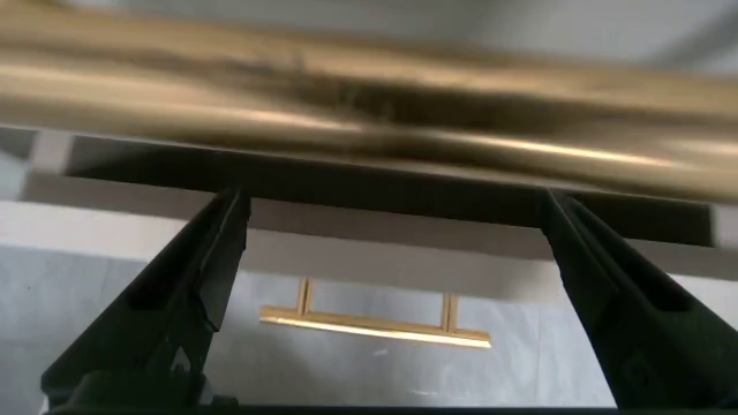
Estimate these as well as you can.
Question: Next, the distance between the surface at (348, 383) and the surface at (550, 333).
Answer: 352 millimetres

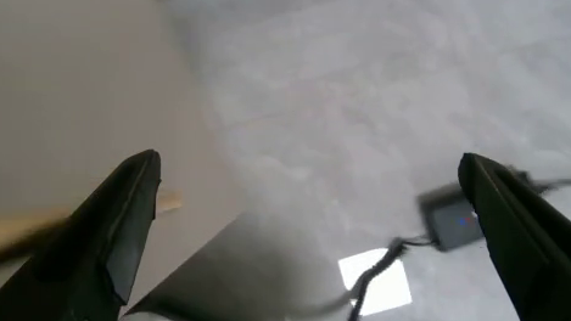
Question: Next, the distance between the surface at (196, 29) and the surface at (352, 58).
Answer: 310 millimetres

